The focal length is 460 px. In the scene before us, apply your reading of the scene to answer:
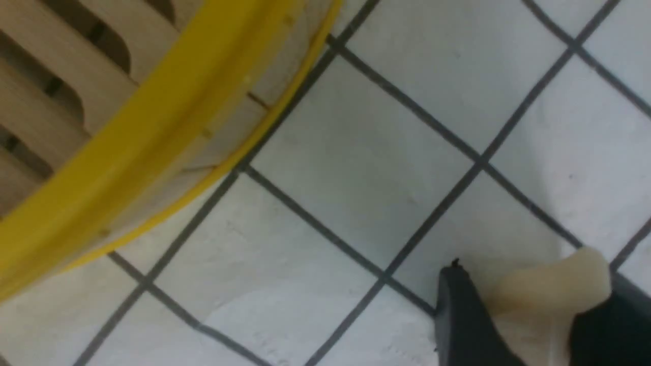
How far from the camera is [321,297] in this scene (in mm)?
134

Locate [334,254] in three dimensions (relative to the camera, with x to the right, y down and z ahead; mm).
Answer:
(0, 18, 133)

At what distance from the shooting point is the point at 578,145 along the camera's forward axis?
134mm

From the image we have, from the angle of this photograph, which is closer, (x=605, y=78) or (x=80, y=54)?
(x=80, y=54)

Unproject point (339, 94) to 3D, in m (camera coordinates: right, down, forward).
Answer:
(0.001, -0.027, 0.129)

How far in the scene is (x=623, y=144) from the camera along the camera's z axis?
5.30 inches

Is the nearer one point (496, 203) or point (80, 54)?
point (80, 54)

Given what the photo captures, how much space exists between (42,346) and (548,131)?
15.6cm

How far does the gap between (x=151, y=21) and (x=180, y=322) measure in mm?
81

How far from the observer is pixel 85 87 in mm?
101

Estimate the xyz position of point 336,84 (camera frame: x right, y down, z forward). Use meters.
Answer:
(0.000, -0.030, 0.129)

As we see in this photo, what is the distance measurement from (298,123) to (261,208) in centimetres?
2.6

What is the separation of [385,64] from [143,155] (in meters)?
0.081

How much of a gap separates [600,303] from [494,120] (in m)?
0.059

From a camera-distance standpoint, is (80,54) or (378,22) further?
(378,22)

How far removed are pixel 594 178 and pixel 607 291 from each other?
4.9cm

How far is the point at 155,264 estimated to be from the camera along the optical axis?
5.11 inches

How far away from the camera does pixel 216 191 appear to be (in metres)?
0.129

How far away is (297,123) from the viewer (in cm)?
12.9

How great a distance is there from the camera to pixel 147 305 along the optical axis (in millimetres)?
131

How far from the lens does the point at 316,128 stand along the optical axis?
129 mm
